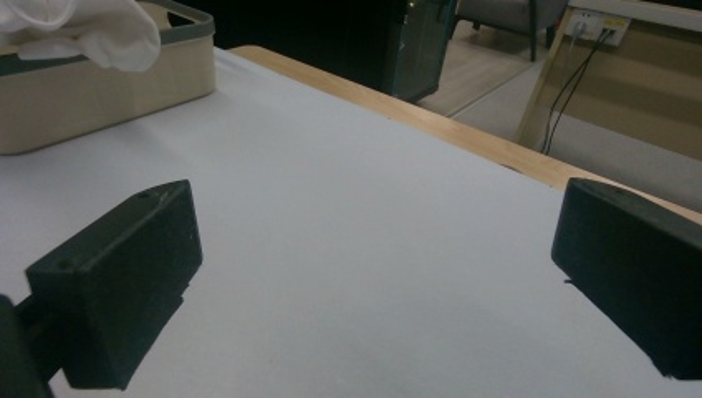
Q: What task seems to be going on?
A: Possibly handling the white cloth; it's unclear
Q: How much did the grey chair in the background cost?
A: The photo can't show what the chair cost.
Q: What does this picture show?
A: Two dark gripper fingers are held open over a white-covered table, with a beige bin holding white fabric at the left and a chair and a power outlet in the background.
Q: Report the depth value at the point at (298,231). Report lengths in inches. Reply in plain English.
A: The camera depth at the point at (298,231) is 11.6 inches.
Q: distance camera the bin near (91,83)
Report lengths in inches. Reply in plain English.
A: The bin near (91,83) sits 13.8 inches from the camera.
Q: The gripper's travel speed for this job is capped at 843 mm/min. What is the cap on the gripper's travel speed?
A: 843 mm/min
